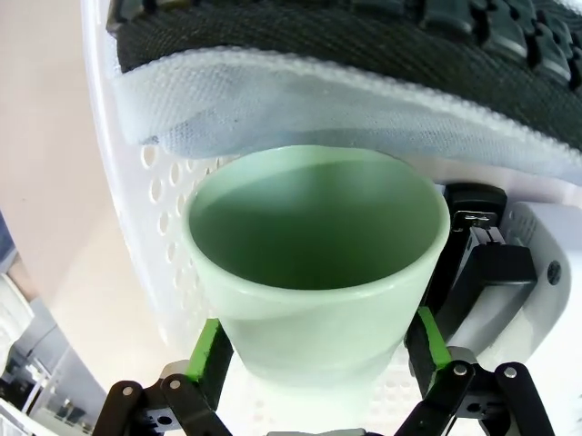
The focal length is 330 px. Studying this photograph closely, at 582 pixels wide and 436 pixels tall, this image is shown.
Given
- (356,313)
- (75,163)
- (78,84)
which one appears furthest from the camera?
(75,163)

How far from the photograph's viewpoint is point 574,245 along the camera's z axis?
101mm

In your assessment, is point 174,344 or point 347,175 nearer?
point 347,175

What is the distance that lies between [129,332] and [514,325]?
0.287 meters

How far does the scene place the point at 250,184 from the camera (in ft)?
0.395

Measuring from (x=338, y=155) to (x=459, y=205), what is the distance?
0.066m

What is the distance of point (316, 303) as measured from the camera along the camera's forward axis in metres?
0.075

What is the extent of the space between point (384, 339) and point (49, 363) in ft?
10.257

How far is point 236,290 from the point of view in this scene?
0.259 ft

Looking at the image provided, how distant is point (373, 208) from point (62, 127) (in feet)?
0.595

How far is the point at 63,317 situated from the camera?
10.53 inches

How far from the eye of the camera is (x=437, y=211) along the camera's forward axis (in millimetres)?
98

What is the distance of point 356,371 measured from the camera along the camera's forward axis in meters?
0.105

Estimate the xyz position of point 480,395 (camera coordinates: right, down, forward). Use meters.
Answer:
(0.059, 0.053, 0.086)

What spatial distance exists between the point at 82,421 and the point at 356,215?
127.99 inches

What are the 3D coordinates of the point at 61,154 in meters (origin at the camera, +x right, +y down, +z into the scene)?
(-0.149, -0.050, 0.165)

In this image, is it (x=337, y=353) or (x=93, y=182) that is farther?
(x=93, y=182)

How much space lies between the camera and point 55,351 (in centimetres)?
190.9

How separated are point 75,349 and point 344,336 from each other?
0.360m

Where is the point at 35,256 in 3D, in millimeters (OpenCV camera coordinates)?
(-229, 20, 222)

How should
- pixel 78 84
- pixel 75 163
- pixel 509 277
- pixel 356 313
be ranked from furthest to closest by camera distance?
pixel 75 163, pixel 78 84, pixel 509 277, pixel 356 313

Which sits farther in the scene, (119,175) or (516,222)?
(119,175)

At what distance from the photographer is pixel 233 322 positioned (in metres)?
0.094
